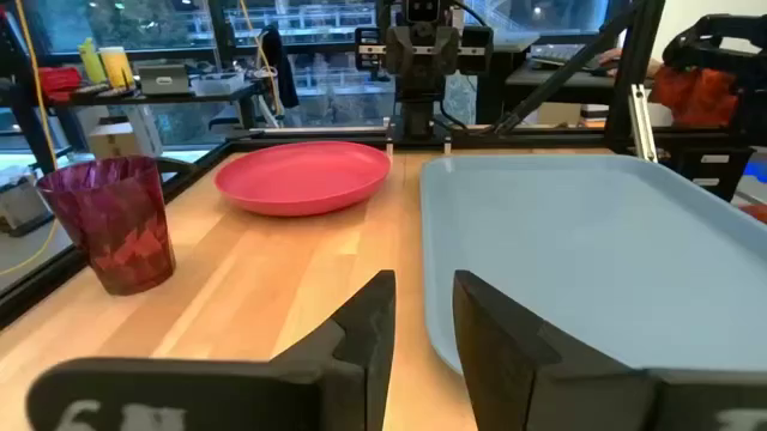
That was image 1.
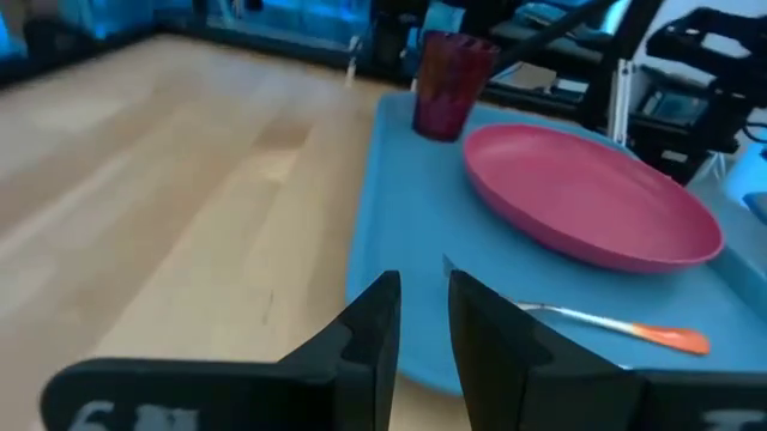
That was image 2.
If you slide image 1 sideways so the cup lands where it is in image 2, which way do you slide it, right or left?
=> Right.
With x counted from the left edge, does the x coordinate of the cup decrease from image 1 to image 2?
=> No.
